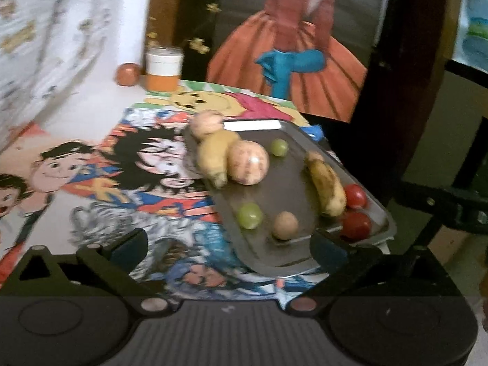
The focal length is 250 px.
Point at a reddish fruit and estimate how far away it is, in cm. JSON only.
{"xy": [357, 224], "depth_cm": 23.5}
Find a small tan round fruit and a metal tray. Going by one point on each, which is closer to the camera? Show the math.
Small tan round fruit: at (286, 224), depth ≈ 22.8 cm
Metal tray: at (288, 189), depth ≈ 31.3 cm
Compare the depths: 22.8 < 31.3
Answer: small tan round fruit
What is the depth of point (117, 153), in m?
0.318
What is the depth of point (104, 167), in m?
0.285
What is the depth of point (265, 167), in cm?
29.6
